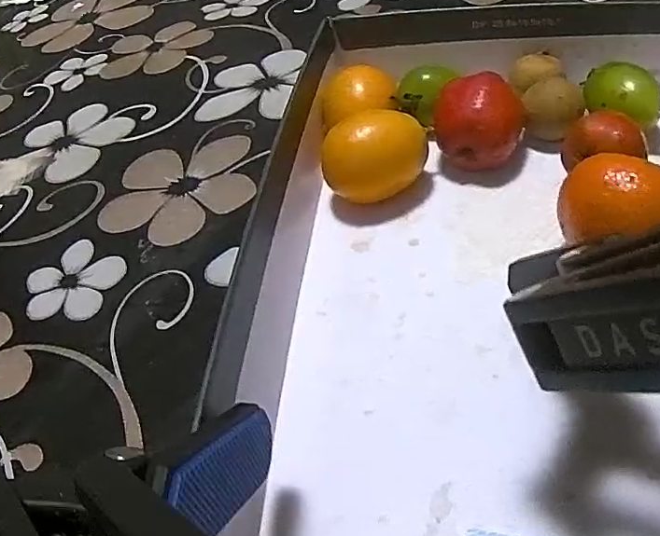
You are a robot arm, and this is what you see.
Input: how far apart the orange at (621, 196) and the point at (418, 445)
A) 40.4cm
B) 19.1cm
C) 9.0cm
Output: C
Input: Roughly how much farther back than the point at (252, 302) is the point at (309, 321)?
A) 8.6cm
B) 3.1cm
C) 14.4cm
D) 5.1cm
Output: B
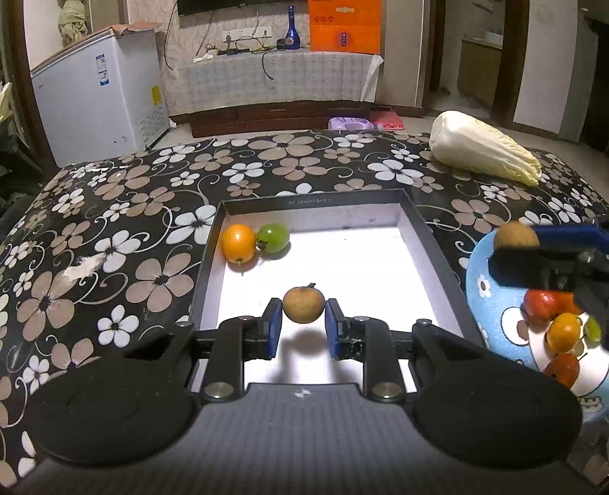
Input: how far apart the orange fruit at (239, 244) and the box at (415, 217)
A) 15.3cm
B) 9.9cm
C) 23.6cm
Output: A
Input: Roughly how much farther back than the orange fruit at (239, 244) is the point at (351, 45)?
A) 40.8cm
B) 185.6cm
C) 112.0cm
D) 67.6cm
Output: C
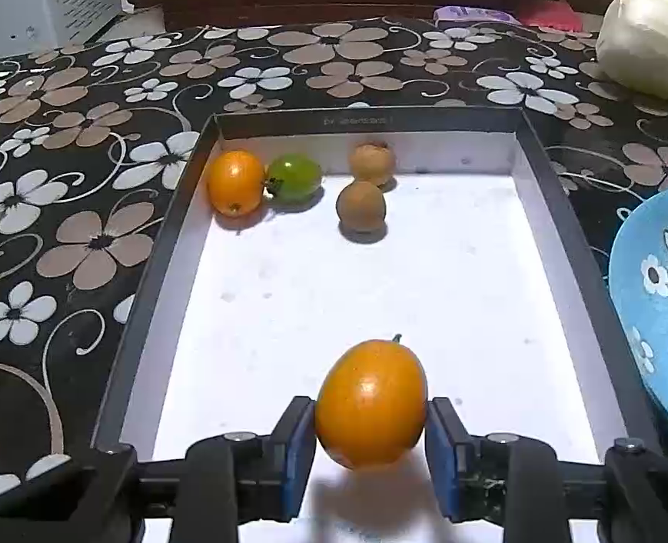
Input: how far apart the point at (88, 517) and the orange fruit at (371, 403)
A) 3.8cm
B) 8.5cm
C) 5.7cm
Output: B
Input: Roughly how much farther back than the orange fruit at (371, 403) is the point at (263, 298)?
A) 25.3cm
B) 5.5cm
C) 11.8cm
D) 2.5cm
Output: C
